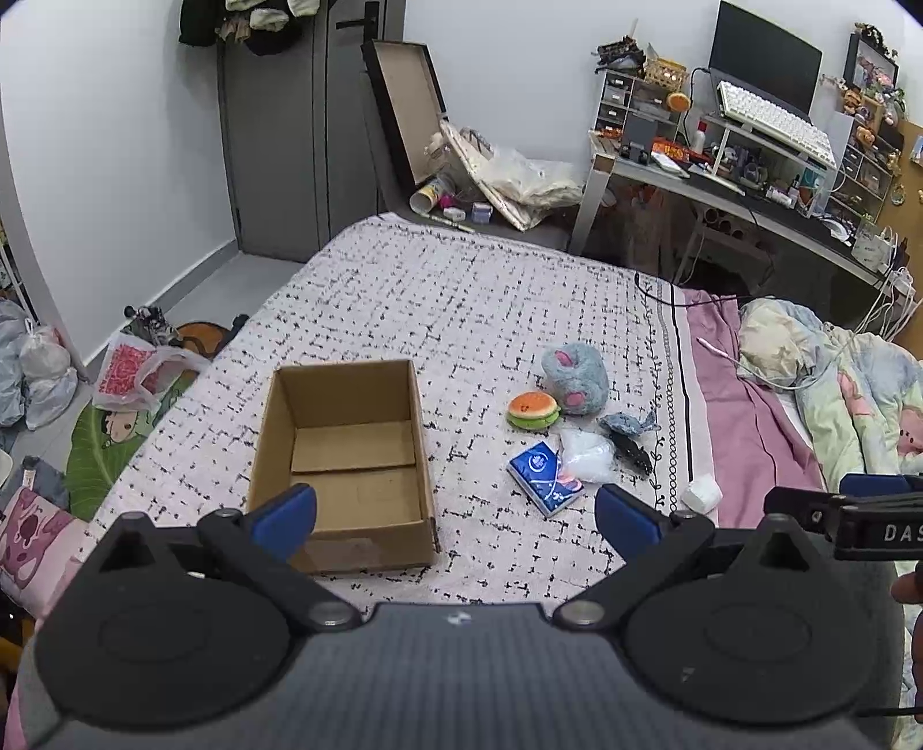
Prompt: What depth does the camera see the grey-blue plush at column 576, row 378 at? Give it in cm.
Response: roughly 48.3cm

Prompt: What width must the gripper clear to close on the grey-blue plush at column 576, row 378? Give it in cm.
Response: roughly 8.1cm

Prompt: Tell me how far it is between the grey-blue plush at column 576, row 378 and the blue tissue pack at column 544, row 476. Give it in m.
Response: roughly 0.124m

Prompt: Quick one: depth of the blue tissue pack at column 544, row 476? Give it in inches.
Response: roughly 16.9in

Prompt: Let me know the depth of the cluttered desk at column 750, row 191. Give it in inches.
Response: roughly 31.5in

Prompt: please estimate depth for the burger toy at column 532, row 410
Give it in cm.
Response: roughly 48.5cm

